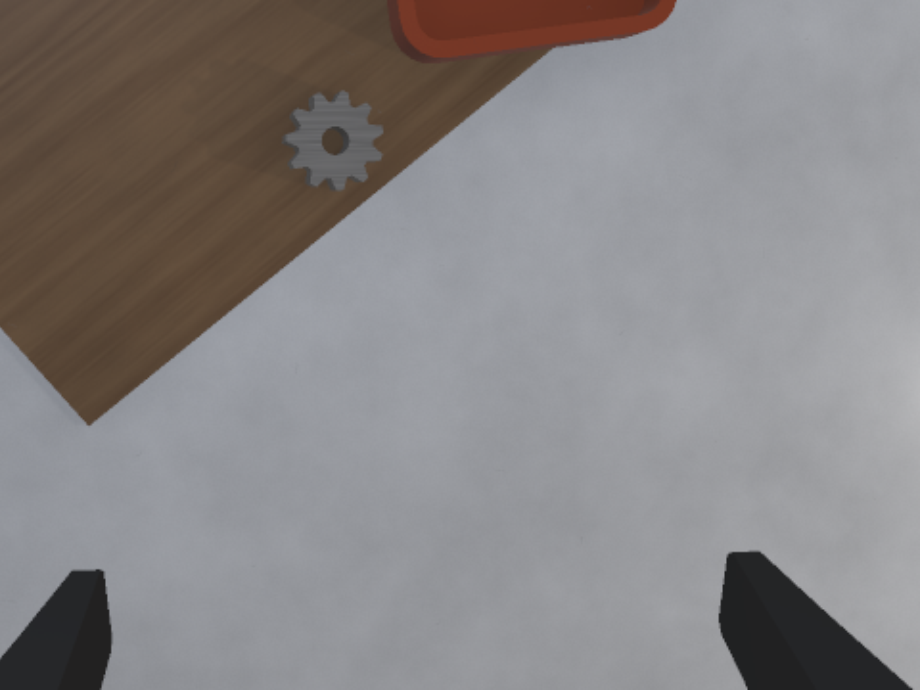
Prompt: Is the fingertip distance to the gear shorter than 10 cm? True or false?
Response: false

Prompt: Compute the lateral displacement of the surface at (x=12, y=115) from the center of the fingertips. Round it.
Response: 14 cm to the left

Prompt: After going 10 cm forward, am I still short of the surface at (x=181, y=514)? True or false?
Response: true

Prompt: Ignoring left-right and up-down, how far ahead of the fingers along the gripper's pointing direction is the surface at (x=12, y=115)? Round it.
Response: 30 cm

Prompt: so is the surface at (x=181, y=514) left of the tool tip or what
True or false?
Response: true

